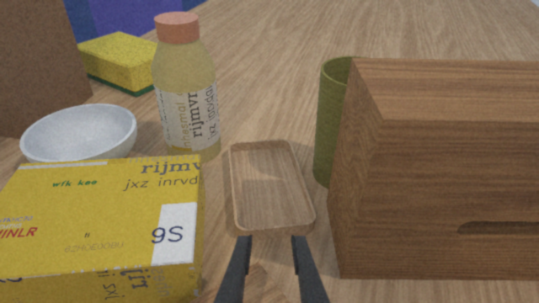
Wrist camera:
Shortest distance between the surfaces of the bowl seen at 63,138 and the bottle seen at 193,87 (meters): 0.019
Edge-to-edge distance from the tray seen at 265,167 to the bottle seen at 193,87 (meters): 0.010
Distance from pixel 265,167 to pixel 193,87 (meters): 0.088
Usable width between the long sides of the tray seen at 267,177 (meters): 0.052
